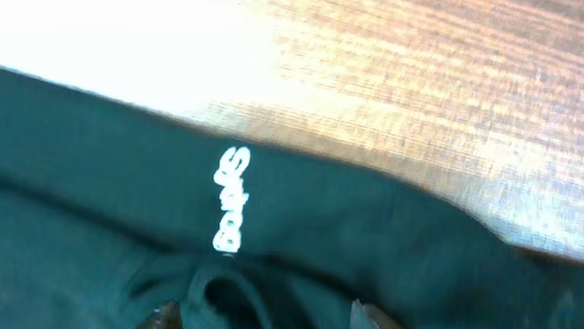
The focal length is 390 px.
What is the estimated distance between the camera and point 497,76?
177mm

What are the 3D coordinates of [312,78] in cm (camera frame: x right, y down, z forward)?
(1.0, -4.0, 18.5)

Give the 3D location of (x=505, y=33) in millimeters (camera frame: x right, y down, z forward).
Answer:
(94, -58, 176)

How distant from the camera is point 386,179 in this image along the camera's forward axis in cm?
17.7

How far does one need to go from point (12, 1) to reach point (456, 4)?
221 mm

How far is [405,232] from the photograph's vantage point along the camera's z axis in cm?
17.3

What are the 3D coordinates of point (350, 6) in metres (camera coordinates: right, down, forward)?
(0.027, -0.073, 0.181)

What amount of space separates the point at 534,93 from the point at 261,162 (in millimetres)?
126

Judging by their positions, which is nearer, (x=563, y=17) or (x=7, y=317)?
(x=563, y=17)

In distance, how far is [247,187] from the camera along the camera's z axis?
0.182 m

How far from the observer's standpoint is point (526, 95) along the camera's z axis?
0.176 metres

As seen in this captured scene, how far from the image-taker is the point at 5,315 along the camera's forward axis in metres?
0.205

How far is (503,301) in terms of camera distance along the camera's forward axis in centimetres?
17.2

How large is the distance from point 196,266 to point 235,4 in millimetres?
125

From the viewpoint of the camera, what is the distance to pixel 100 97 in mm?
193

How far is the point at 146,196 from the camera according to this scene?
0.629ft

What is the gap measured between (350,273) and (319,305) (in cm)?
2.1

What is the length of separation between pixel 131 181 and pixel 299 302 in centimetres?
10.3

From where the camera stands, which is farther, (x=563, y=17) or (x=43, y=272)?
(x=43, y=272)

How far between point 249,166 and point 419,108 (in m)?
0.083

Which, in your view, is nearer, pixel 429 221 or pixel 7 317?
pixel 429 221
